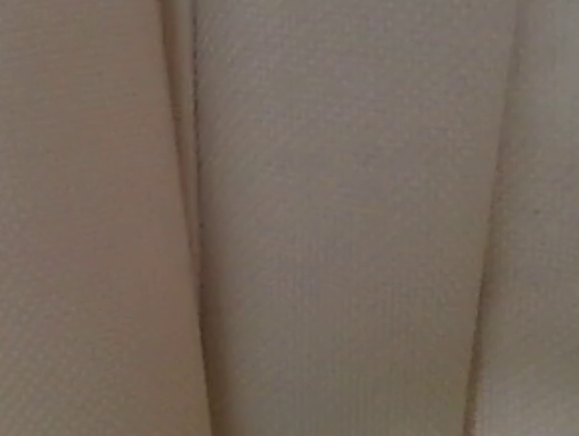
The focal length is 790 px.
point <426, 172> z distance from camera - 0.080 m.
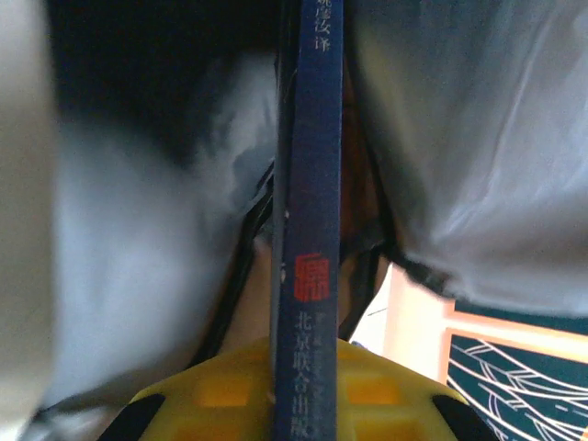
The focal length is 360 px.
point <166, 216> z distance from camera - 0.189 m.
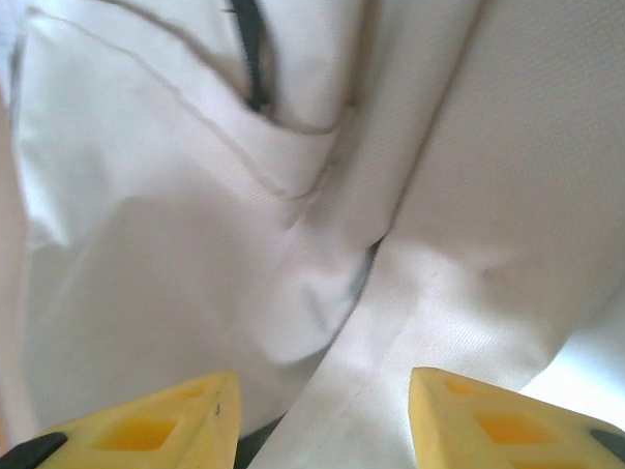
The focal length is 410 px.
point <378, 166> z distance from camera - 0.103 m.
